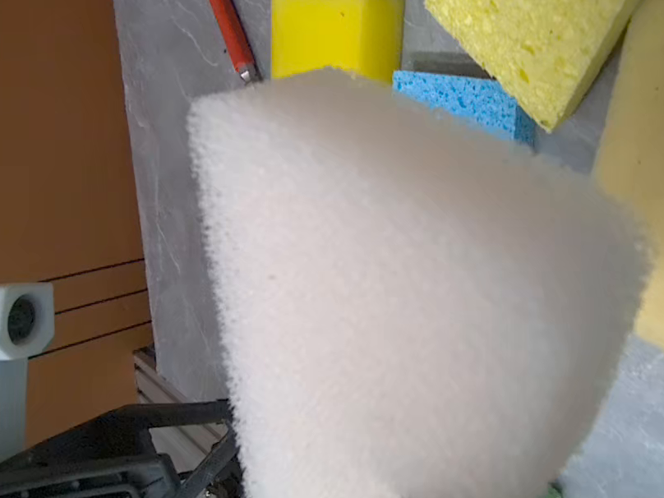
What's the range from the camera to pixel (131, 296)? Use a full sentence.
The camera sees pixel (131, 296) at a depth of 72.5 centimetres.

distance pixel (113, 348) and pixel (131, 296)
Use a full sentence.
Pixel (113, 348) and pixel (131, 296) are 6.0 centimetres apart.

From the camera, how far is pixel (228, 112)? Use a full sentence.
In camera coordinates, pixel (228, 112) has a depth of 9.1 centimetres.

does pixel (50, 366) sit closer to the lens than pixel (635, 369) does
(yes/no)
No

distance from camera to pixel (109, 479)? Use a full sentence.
The depth of pixel (109, 479) is 23.6 centimetres.

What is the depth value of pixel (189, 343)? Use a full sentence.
The depth of pixel (189, 343) is 58.9 centimetres.

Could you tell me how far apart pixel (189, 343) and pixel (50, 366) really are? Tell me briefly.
Straight-line distance, pixel (189, 343) to pixel (50, 366): 19.7 centimetres.

